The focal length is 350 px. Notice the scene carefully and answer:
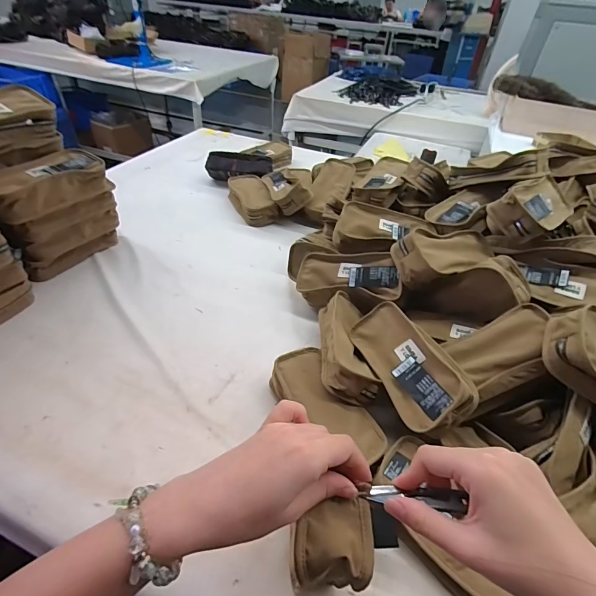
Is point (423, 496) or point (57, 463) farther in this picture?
point (57, 463)

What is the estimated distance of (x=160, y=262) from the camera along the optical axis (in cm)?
72.9

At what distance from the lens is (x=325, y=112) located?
1.95 metres

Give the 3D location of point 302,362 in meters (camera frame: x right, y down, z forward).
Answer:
(0.007, 0.093, 0.513)

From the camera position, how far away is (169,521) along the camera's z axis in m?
0.21

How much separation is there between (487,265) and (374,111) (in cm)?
164.8

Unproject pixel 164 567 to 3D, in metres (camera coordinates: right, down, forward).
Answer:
(-0.080, 0.160, 0.210)

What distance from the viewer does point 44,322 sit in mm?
602

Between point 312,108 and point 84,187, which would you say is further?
point 312,108

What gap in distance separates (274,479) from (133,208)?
823 millimetres

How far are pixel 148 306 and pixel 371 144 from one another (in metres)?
1.48

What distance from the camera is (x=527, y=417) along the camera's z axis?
0.44m

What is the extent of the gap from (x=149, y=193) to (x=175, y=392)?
24.82 inches

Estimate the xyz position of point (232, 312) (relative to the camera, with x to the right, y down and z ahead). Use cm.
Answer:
(-12.0, 2.7, 64.3)

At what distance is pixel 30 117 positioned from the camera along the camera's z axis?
0.60 meters

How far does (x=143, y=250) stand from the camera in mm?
760

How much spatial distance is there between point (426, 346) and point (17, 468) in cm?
52.8

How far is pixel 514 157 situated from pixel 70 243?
0.85 meters

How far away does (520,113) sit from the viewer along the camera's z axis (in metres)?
1.32

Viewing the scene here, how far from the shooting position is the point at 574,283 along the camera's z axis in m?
0.55

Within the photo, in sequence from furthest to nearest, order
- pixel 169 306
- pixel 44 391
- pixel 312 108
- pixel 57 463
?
pixel 312 108, pixel 169 306, pixel 44 391, pixel 57 463

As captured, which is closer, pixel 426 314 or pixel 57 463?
pixel 57 463

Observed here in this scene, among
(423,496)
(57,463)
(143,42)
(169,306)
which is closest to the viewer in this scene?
(423,496)
